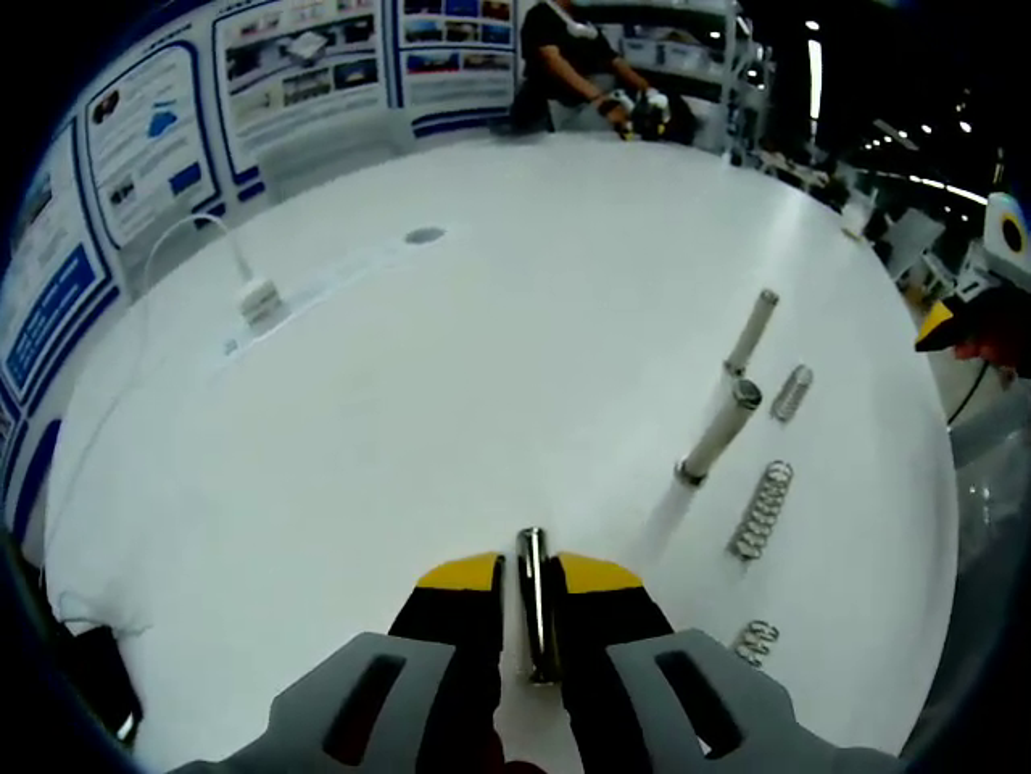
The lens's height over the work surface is 13.3 centimeters.
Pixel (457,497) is 0.0 centimeters above the work surface.
